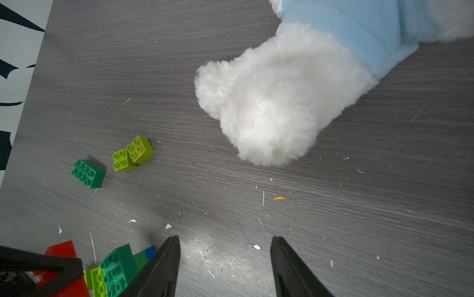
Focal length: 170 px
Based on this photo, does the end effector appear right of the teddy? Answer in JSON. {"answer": false}
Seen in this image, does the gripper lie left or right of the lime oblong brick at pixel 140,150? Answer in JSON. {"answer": "right"}
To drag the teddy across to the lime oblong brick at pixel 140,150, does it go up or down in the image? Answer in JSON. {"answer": "down"}
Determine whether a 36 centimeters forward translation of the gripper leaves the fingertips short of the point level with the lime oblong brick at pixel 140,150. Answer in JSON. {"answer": false}
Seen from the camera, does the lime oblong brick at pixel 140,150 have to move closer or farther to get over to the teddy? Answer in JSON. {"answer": "closer"}
